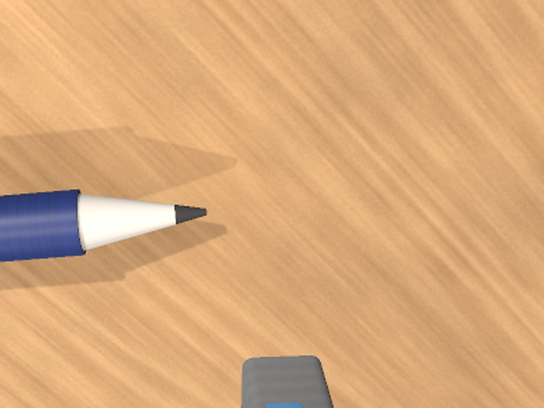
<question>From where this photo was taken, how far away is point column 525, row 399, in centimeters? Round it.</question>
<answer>The camera is 30 cm from point column 525, row 399.</answer>
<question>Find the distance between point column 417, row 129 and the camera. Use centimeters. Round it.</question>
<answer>About 26 cm from the camera.</answer>
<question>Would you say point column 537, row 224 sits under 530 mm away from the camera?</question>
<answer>yes</answer>
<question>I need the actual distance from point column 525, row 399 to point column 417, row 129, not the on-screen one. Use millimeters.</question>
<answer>approx 97 mm</answer>
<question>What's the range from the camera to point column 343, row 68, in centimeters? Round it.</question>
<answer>It's about 25 cm away.</answer>
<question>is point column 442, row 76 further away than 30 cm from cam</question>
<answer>no</answer>
